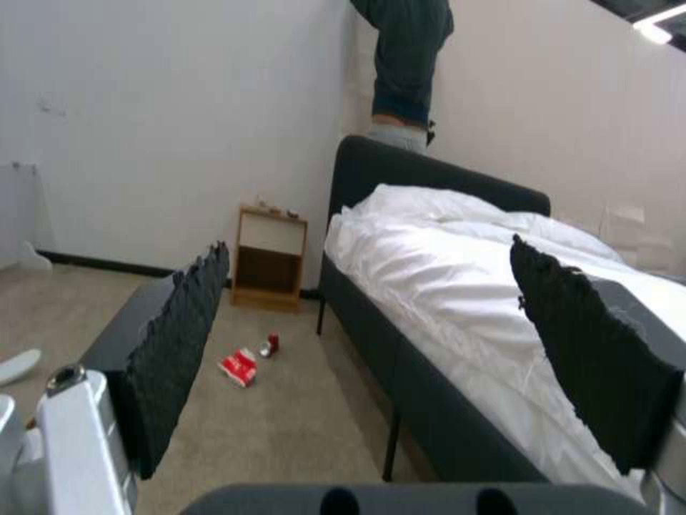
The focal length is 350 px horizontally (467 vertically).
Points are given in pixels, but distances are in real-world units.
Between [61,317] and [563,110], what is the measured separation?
3.453 metres

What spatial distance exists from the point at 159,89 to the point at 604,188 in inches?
141.94

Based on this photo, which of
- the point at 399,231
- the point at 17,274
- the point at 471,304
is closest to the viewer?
the point at 471,304

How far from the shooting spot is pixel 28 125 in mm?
1825

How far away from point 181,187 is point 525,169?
2.564m

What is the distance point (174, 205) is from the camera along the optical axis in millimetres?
2095

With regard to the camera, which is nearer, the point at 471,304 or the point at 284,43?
the point at 471,304

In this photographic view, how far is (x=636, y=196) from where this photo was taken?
3247mm

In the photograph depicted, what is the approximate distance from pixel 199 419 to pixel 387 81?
167.0cm

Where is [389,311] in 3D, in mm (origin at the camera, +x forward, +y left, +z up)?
(1048, -135, -121)

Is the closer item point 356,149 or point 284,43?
point 356,149

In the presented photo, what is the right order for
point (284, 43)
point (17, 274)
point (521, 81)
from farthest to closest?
1. point (521, 81)
2. point (284, 43)
3. point (17, 274)

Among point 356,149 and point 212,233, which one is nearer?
point 356,149

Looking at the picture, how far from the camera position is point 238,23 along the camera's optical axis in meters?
2.063

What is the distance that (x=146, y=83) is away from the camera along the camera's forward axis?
1.963 m

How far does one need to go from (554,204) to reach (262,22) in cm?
256.4

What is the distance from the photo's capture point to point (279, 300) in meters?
2.088

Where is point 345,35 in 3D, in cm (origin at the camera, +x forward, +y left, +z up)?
(225.3, -0.6, 109.4)

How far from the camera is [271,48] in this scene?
7.018 ft

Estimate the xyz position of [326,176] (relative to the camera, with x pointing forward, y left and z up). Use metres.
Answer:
(2.356, 0.124, 0.419)

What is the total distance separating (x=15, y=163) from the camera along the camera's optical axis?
169.0 cm

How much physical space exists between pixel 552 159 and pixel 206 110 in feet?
8.781

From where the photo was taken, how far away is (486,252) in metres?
0.855
